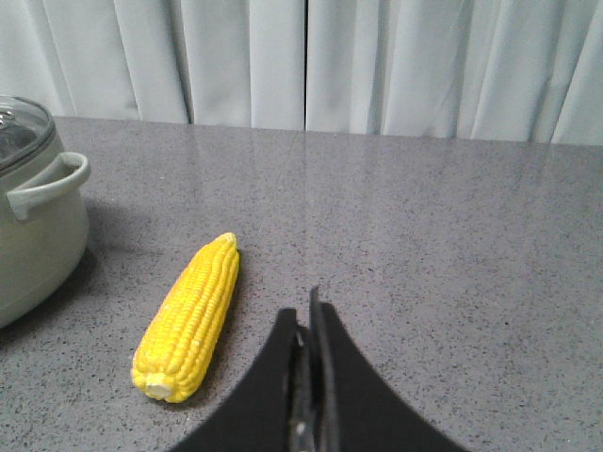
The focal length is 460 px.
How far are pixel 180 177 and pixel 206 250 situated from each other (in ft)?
0.793

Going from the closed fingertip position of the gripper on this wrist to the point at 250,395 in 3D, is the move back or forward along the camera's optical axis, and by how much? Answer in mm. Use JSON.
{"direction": "back", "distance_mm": 40}

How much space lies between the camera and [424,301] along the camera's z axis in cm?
42.0

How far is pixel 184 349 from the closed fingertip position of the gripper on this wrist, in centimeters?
22.2

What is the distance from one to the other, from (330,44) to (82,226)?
1.478 feet

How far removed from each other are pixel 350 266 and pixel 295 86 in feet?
1.256

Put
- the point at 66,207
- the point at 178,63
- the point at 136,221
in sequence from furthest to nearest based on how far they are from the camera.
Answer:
the point at 178,63, the point at 136,221, the point at 66,207

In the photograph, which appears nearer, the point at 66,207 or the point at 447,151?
the point at 66,207

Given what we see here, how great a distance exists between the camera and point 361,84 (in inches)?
28.54

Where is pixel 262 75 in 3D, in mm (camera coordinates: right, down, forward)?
(-57, -221, 737)

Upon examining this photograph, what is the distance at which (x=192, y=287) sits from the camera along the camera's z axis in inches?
14.35

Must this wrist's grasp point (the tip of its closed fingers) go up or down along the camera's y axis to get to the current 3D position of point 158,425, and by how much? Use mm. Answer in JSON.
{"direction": "down", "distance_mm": 110}

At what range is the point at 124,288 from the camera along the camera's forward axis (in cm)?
43.4

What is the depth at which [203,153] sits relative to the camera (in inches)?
27.18

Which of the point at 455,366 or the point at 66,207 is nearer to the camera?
the point at 455,366

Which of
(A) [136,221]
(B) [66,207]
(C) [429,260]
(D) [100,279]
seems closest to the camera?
(B) [66,207]

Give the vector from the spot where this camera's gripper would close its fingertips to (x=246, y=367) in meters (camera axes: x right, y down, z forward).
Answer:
(-0.043, 0.085, 0.240)

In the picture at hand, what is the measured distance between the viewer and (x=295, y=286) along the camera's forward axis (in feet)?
1.434

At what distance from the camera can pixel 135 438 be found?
0.307m

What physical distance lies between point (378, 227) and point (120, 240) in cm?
28.3

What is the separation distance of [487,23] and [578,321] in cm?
44.2

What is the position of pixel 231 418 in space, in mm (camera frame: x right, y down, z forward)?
(-10, 30, 70)

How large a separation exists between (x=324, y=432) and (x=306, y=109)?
2.337 ft

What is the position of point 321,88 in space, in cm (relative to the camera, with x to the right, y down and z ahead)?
(3.7, -20.1, 73.6)

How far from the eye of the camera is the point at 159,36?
722mm

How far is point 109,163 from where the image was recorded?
0.660 meters

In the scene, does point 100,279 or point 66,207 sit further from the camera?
point 100,279
